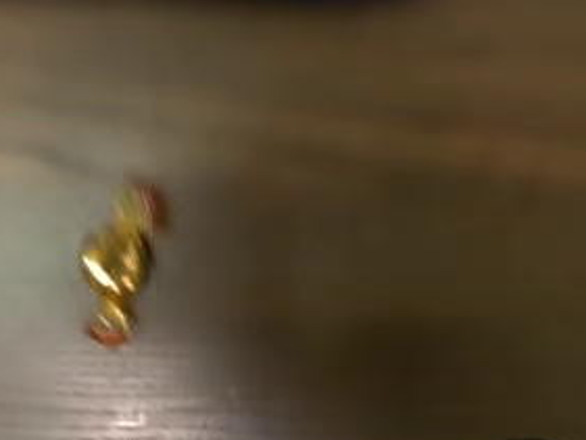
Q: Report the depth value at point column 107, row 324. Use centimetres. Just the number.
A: 23.1
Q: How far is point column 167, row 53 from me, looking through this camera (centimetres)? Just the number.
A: 23.9
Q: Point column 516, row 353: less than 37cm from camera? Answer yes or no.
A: Yes
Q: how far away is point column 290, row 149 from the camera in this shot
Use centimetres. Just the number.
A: 24.5
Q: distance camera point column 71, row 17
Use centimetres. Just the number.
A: 23.4
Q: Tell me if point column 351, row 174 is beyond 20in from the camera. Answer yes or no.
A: No
